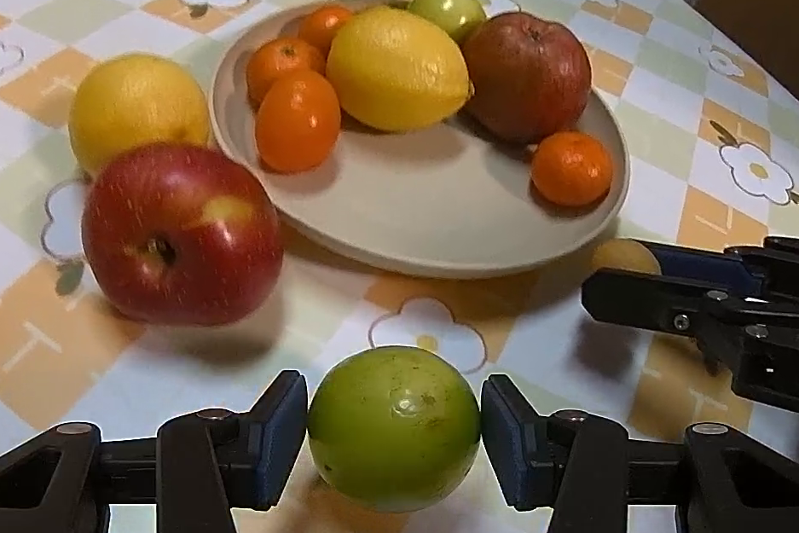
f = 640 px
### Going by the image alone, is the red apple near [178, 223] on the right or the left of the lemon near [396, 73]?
left

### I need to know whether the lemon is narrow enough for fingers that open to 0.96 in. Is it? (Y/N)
N

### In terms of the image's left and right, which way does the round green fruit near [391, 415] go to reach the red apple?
left

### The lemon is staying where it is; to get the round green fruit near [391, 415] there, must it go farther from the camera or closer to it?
farther

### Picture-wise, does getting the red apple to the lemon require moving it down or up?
up

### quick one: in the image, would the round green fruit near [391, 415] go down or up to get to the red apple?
up

